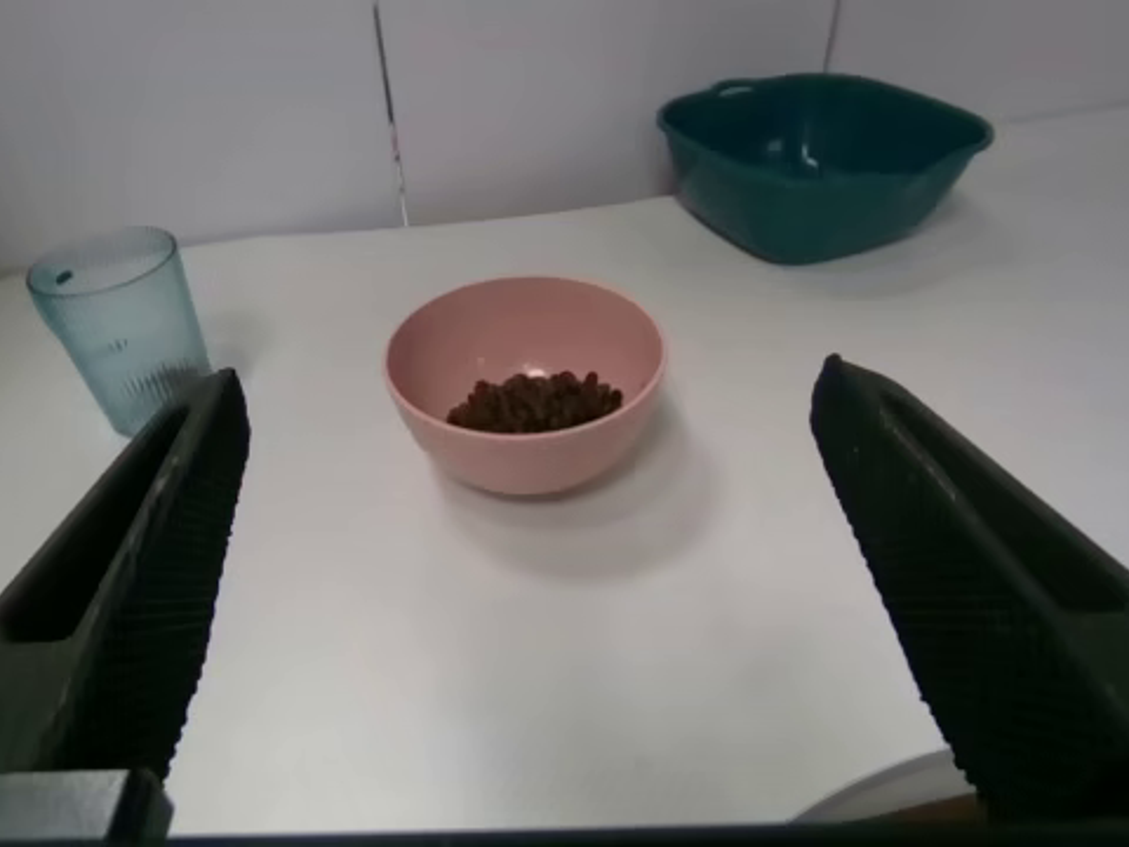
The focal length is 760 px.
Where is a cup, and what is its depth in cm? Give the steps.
Pixel: (111, 295)
Opposite edges: (71, 357), (185, 283)
Size in the image = √((185 - 71)² + (357 - 283)²) = 136 px
Physical size ≈ 7.7 cm
Distance = focal length · physical size / size in the image = 760 · 7.7 / 136 = 43.0 cm
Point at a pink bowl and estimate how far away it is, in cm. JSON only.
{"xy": [523, 325], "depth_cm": 46.0}
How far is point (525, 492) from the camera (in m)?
0.385
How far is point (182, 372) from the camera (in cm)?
45.9
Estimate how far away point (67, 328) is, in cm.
42.0
